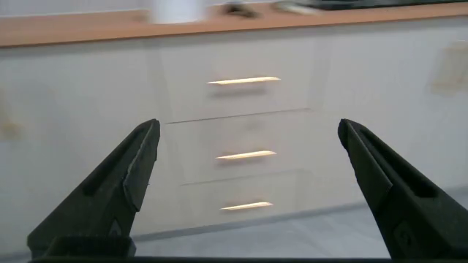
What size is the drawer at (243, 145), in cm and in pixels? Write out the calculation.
Real size: about 35.7 cm
Endpoints: (173, 154), (303, 139)
Size in the image = sqrt((303 - 173)^2 + (154 - 139)^2) = 131 px
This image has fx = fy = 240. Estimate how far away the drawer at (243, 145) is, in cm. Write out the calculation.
Depth = focal length * real size / size in the image = 240 * 35.7 / 131 = 65.4 cm
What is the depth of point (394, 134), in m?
0.708
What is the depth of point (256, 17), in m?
0.469
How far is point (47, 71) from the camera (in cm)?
47.3
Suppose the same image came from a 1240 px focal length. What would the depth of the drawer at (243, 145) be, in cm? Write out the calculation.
Depth = focal length * real size / size in the image = 1240 * 35.7 / 131 = 337.9 cm
